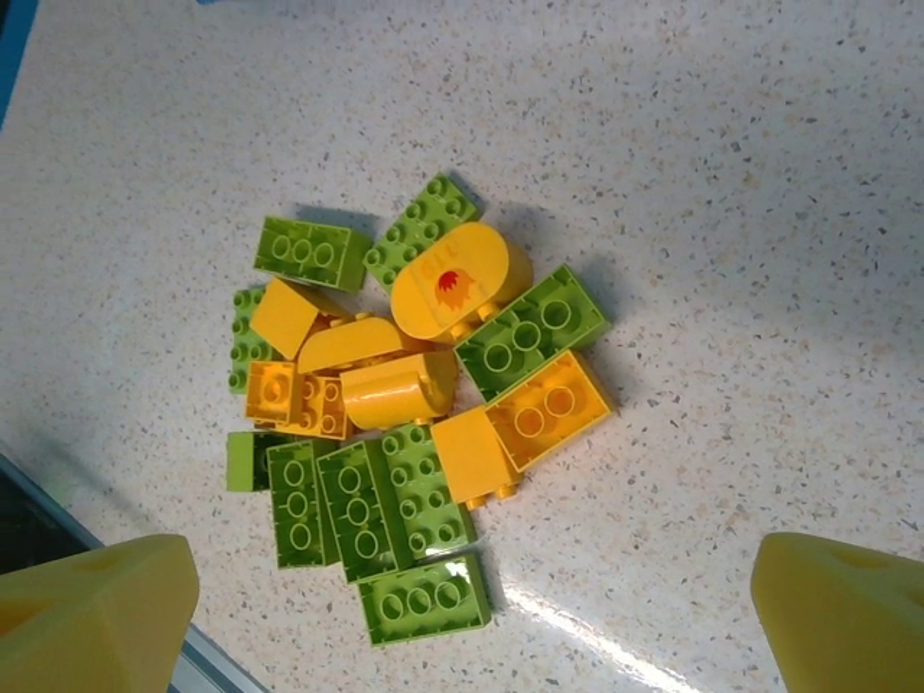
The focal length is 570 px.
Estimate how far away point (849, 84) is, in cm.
22.1
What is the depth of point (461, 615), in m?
0.260
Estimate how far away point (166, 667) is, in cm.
8.6
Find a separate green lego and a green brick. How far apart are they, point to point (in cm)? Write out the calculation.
Separate green lego: at (441, 208), depth: about 28.7 cm
Green brick: at (438, 598), depth: about 26.2 cm
Gap across the image: about 18.7 cm
Depth gap = 28.7 - 26.2 = 2.5 cm
Straight-line distance = sqrt(gap across the image^2 + depth gap^2) = sqrt(18.7^2 + 2.5^2) = 18.9 cm
